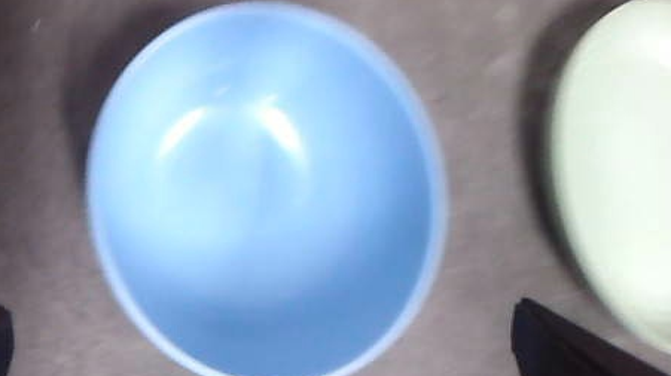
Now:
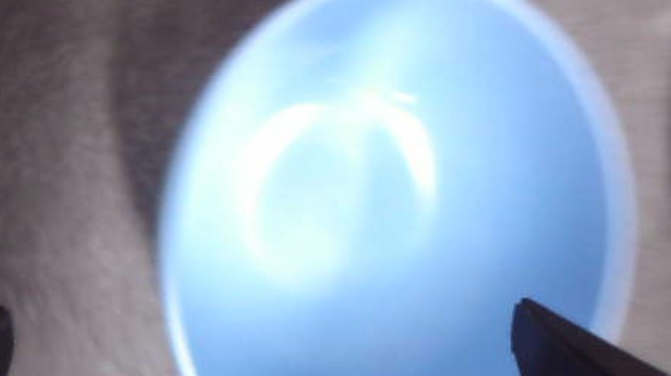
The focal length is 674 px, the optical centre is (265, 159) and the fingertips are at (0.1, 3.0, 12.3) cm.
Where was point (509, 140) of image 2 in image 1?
[360, 138]
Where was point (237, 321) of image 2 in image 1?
[159, 270]
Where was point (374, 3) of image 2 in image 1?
[243, 33]
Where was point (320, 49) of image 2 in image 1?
[209, 69]
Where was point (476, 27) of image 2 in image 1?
[324, 55]
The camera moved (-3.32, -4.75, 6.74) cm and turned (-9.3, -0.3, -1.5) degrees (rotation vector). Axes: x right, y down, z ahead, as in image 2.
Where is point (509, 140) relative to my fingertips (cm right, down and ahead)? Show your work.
In image 1: (360, 138)
Lens distortion: small
Without the rotation = (360, 138) rotated by (9.3, 0.3, 1.5) degrees = (367, 30)
Parallax in x = 367 - 509 = -142 px
Pixels from centre = 367 - 265 = 102 px
Depth = (focal length * move right - pixels from centre * move ahead) / parallax = (674 * (-3.32) - 102 * 6.74) / (-142) = (-2237.68 - 687.48) / (-142) = -2925.16 / (-142) = 20.6 cm
Right of the camera = (x - centre x) * depth / focal length = (509 - 265) * 20.6 / 674 = 7.5 cm
Down from the camera = (y - centre y) * depth / focal length = (140 - 159) * 20.6 / 674 = -0.6 cm
Offset = (right, down, depth) - fingertips = (7.5, -0.6, 20.6) - (0.1, 3.0, 12.3) = (7.4, -3.6, 8.3) cm
If I closed now, would that point be between the fingertips? no
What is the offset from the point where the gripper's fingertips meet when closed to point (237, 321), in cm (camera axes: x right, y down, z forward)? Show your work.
In image 1: (159, 270)
Lens distortion: small
Without the rotation = (159, 270) rotated by (9.3, 0.3, 1.5) degrees = (163, 157)
Parallax in y = 157 - 321 = -164 px
Pixels from centre = 157 - 159 = -2 px
Depth = (focal length * move down - pixels from centre * move ahead) / parallax = (674 * (-4.75) - (-2) * 6.74) / (-164) = (-3201.5 - (-13.48)) / (-164) = -3188.02 / (-164) = 19.4 cm
Right of the camera = (x - centre x) * depth / focal length = (237 - 265) * 19.4 / 674 = -0.8 cm
Down from the camera = (y - centre y) * depth / focal length = (321 - 159) * 19.4 / 674 = 4.7 cm
Offset = (right, down, depth) - fingertips = (-0.8, 4.7, 19.4) - (0.1, 3.0, 12.3) = (-0.9, 1.7, 7.1) cm
If I closed now, would that point be between the fingertips? no
